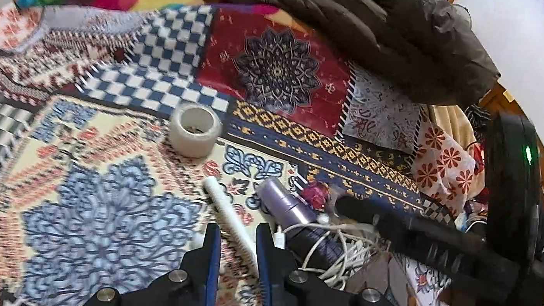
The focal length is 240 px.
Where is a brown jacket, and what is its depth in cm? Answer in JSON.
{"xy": [377, 11], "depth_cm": 22.5}
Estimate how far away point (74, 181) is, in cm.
13.9
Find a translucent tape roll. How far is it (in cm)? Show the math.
Location: (194, 130)
Endpoints: (187, 156), (200, 104)
Size in the image = sqrt((200 - 187)^2 + (156 - 104)^2) = 54 px
Physical size ≈ 4.0 cm
Depth = focal length * physical size / size in the image = 240 * 4.0 / 54 = 17.8 cm
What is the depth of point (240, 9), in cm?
25.6
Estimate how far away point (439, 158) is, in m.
0.292
